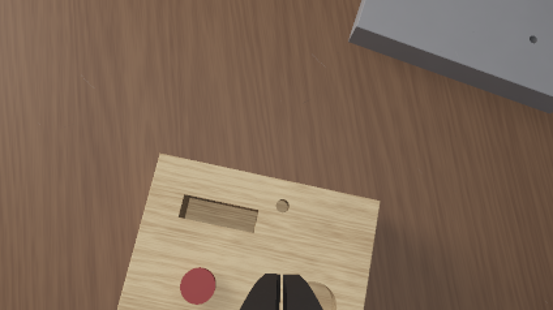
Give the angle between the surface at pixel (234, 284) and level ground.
roughly 0 deg
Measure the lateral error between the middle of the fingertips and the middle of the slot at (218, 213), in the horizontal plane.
roughly 4.3cm
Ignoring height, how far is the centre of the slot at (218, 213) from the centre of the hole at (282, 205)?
roughly 4.2cm
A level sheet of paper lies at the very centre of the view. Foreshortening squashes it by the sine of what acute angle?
roughly 78 deg
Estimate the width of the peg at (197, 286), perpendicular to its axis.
roughly 2.1cm
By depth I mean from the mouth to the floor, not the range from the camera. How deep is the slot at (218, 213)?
roughly 2.9cm
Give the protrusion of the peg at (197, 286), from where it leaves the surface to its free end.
roughly 0.6cm
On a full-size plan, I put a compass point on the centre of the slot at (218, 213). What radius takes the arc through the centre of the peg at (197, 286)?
roughly 4.5cm
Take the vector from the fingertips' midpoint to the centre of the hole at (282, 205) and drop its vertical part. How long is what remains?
roughly 3.7cm
